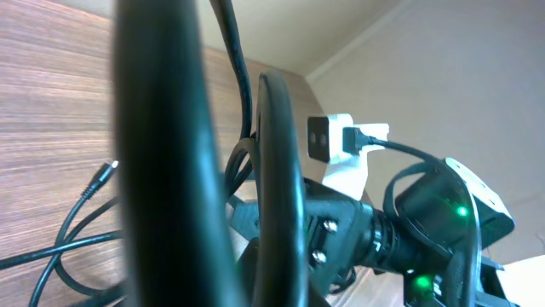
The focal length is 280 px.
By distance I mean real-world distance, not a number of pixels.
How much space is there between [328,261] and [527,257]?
849 mm

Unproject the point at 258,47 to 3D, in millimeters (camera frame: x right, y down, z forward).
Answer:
(-40, -293, 755)

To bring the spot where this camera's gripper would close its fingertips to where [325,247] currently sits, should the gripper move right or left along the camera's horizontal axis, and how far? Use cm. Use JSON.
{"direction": "right", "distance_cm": 3.5}

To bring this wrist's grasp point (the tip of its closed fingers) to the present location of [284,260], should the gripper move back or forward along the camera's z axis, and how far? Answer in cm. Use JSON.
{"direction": "back", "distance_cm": 3.2}

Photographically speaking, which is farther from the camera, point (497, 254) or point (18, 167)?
point (497, 254)

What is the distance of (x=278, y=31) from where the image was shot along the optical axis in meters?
0.730

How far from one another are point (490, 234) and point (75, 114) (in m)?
0.473

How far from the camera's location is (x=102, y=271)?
11.76 inches

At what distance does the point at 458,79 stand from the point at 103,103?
0.859m

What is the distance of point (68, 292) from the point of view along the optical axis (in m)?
0.271

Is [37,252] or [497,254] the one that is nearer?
[37,252]

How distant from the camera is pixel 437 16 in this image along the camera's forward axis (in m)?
0.781

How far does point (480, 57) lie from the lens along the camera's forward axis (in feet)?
2.400

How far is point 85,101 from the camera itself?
0.377 m

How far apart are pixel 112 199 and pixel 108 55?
0.241m

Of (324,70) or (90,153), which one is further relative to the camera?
(324,70)

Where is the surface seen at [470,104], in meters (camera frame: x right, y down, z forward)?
(0.545, -0.137, 0.754)

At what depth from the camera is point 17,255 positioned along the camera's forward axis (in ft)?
0.847

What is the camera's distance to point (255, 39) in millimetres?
720

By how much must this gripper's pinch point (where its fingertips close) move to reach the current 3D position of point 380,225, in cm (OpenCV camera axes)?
(9.6, 2.9, 14.8)

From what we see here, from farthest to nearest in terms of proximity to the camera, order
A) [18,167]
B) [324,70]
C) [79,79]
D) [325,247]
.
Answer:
[324,70]
[79,79]
[18,167]
[325,247]

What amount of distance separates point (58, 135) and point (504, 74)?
3.139 ft

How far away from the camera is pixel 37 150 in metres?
0.309

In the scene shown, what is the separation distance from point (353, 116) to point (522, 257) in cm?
59.5

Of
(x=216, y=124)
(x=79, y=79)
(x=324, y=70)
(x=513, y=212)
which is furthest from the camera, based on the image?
(x=324, y=70)

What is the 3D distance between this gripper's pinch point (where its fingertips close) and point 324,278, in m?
0.098

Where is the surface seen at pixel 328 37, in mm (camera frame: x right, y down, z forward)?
(171, -362, 851)
